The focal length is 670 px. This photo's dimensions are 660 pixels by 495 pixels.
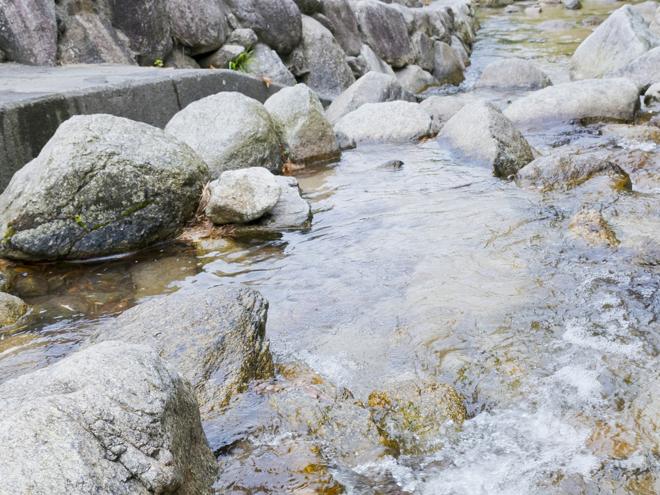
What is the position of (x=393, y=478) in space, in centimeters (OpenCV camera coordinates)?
(29, 106, 298)

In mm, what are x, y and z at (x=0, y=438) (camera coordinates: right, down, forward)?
(-1107, 657, 2382)

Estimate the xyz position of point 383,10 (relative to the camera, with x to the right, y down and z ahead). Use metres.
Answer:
(1.15, -4.78, 13.98)

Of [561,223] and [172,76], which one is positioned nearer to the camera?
[561,223]

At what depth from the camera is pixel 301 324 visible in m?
4.48

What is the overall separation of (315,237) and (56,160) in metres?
2.07

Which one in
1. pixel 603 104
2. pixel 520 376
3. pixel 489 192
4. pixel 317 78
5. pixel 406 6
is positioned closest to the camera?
pixel 520 376

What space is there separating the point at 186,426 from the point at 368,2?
12.5 m

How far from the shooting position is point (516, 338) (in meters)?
4.08

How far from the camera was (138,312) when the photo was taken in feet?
13.4

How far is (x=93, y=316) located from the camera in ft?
15.4

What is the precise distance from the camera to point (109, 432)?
8.12 feet

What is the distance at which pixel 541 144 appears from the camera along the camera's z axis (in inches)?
335

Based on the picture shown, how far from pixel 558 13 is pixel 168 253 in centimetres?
1976

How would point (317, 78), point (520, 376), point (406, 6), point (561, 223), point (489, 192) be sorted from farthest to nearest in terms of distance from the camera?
point (406, 6)
point (317, 78)
point (489, 192)
point (561, 223)
point (520, 376)

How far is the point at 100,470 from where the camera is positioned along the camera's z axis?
237 centimetres

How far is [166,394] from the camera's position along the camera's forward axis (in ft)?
8.89

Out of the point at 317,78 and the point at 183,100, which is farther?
the point at 317,78

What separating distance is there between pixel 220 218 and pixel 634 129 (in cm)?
565

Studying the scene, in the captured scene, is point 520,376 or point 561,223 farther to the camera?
point 561,223

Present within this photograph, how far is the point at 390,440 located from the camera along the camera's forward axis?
3.25 metres

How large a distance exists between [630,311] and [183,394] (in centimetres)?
297

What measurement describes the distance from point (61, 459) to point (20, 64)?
6.55 metres
